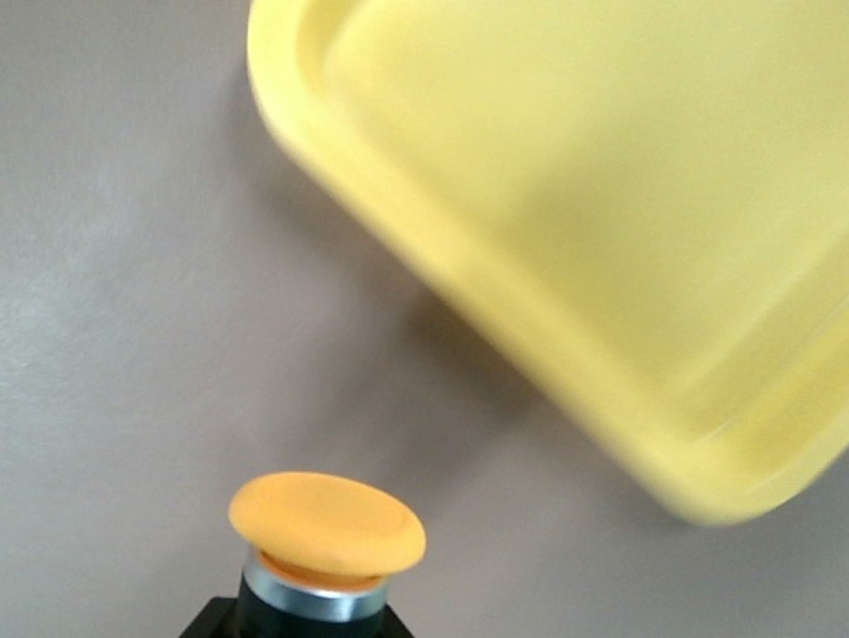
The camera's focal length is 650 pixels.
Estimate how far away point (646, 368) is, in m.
0.259
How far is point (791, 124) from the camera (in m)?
0.239
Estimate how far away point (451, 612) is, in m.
0.283
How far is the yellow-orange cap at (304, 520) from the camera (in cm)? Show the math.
Physical size: about 3.9 cm
Endpoints: (229, 508), (423, 540)
Size in pixels = sqrt((423 - 229)^2 + (540 - 508)^2) = 197 px
Depth = focal length * physical size / size in pixels = 650 * 3.9 / 197 = 12.9 cm
